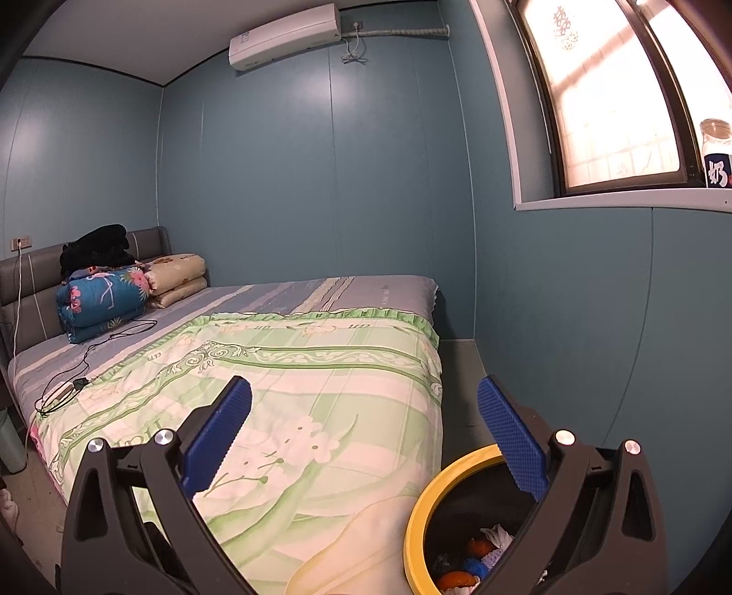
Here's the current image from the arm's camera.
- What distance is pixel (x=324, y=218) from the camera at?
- 1.83 m.
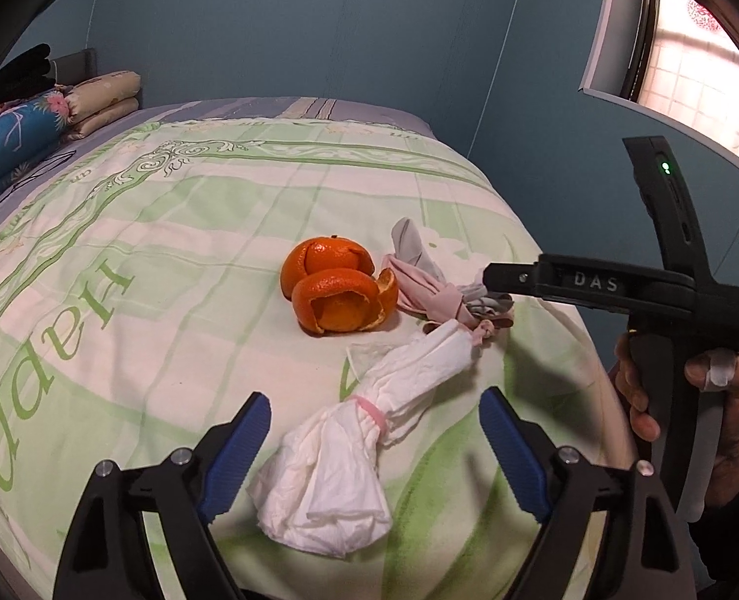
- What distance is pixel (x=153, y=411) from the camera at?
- 0.13 m.
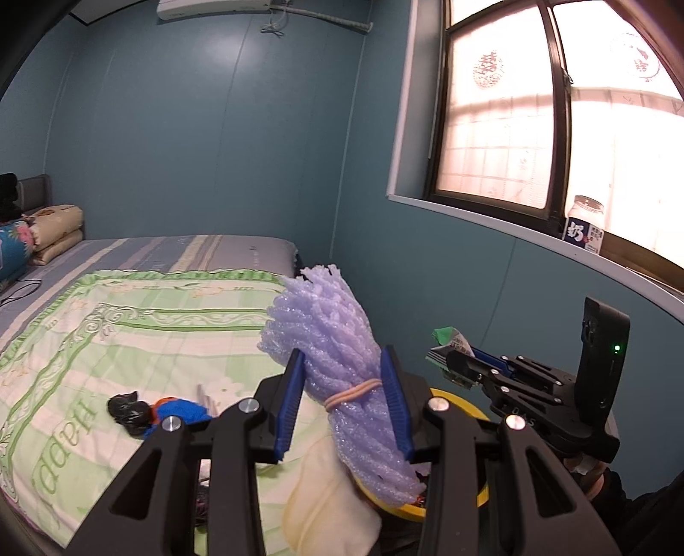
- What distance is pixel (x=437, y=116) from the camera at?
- 0.90 m.
